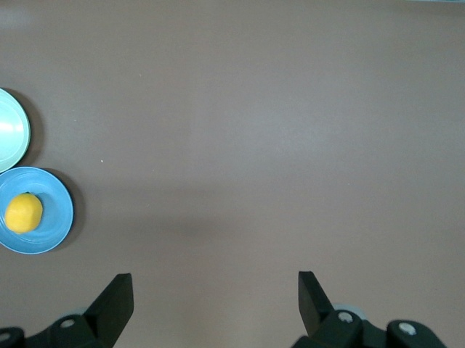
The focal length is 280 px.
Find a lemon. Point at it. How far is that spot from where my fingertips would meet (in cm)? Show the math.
Where the fingertips would meet: at (215, 277), depth ≈ 16.4 cm
Lemon: at (23, 214), depth ≈ 58.1 cm
Ahead = object depth − fingertip depth = 58.1 − 16.4 = 41.7 cm
Right of the fingertips ≈ -42.9 cm
Down from the fingertips ≈ 2.2 cm
Straight-line distance = √(ahead² + right² + down²) = √(41.7² + (-42.9)² + 2.2²) = 59.9 cm
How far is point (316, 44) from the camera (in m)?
0.60
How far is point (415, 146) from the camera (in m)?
0.62
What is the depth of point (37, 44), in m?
0.61
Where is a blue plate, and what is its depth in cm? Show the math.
Pixel: (18, 180)
Edges: (36, 168), (36, 253)
Size in the image = 253 − 168 = 85 px
Real size ≈ 19.1 cm
Depth = focal length × real size / size in the image = 280 × 19.1 / 85 = 62.9 cm
